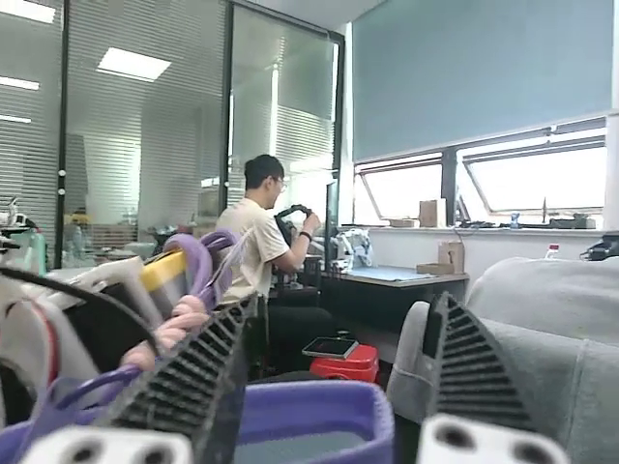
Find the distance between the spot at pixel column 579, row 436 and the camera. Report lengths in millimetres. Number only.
423
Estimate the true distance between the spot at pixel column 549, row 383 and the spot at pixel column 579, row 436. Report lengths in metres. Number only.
0.053
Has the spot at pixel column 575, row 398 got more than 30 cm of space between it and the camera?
yes
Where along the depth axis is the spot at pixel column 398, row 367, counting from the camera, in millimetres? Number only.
591
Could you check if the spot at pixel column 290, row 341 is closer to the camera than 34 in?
no
